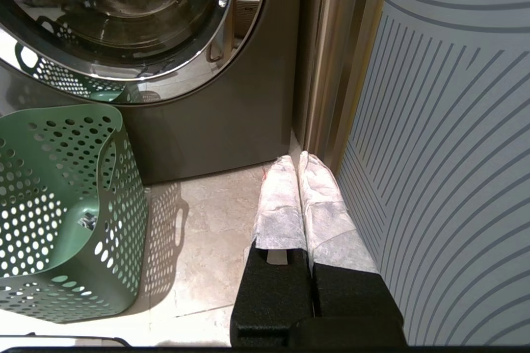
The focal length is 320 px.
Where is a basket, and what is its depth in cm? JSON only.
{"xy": [42, 221], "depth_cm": 73.6}
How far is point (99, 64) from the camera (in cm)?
60.1
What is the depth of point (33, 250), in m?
0.70
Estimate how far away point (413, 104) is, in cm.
27.1
